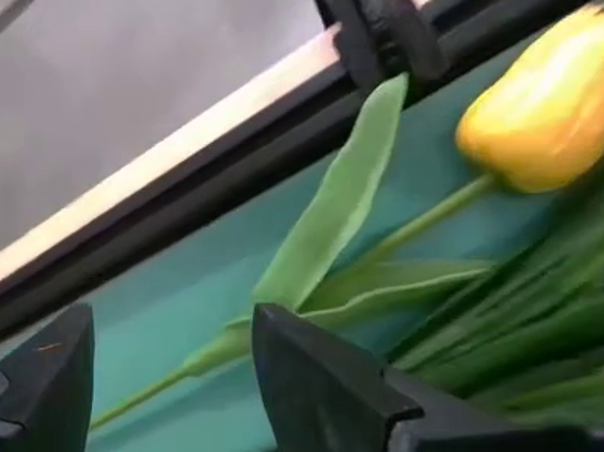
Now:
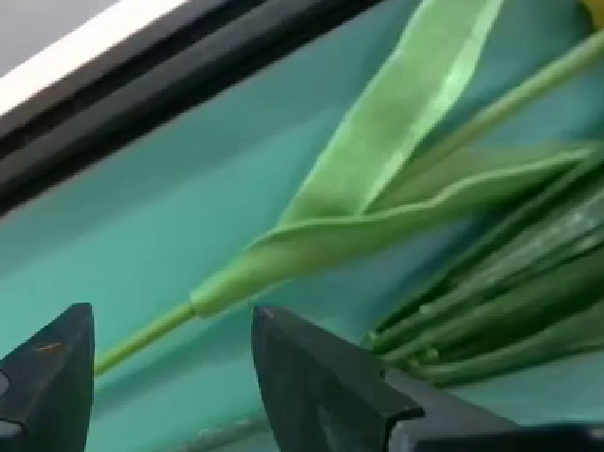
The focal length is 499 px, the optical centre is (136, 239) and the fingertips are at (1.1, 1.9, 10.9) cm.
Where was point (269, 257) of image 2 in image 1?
[233, 338]
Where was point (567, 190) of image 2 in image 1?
[464, 301]
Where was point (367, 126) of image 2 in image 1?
[296, 250]
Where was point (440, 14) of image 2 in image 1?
[345, 169]
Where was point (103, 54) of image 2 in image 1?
[143, 188]
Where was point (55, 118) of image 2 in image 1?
[111, 234]
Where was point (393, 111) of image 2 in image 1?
[313, 240]
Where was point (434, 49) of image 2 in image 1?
[342, 195]
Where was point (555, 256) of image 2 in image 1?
[439, 357]
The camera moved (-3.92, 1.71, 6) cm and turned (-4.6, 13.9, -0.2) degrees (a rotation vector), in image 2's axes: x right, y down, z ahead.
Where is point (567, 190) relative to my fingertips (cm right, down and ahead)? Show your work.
In image 1: (464, 301)
Lens distortion: small
With the camera's turn undone = (464, 301) rotated by (4.6, -13.9, 0.2) degrees = (310, 257)
Disparity in x = 310 − 567 = -257 px
Pixels from centre = 310 − 136 = 174 px
Depth = (focal length × move right − pixels from centre × move ahead) ÷ disparity = (499 × (-3.92) − 174 × 6) ÷ (-257) = (-1956.08 − 1044) ÷ (-257) = -3000.08 ÷ (-257) = 11.7 cm
Right of the camera ≈ 10.3 cm
Down from the camera ≈ -1.1 cm
From the fingertips = (right, down, depth) − fingertips = (10.3, -1.1, 11.7) − (1.1, 1.9, 10.9) = (9.2, -3.0, 0.8) cm
Would closing now pinch that exact spot? no
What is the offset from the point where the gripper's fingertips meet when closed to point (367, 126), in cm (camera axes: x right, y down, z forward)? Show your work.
In image 1: (296, 250)
Lens distortion: small
With the camera's turn undone = (296, 250) rotated by (4.6, -13.9, 0.2) degrees = (170, 210)
Disparity in x = 170 − 367 = -197 px
Pixels from centre = 170 − 136 = 34 px
Depth = (focal length × move right − pixels from centre × move ahead) ÷ disparity = (499 × (-3.92) − 34 × 6) ÷ (-197) = (-1956.08 − 204) ÷ (-197) = -2160.08 ÷ (-197) = 11.0 cm
Right of the camera = (x − centre x) × depth ÷ focal length = (367 − 136) × 11.0 ÷ 499 = 5.1 cm
Down from the camera = (y − centre y) × depth ÷ focal length = (126 − 239) × 11.0 ÷ 499 = -2.5 cm
From the fingertips = (right, down, depth) − fingertips = (5.1, -2.5, 11.0) − (1.1, 1.9, 10.9) = (4.0, -4.4, 0.1) cm
Would closing now pinch that exact spot? no
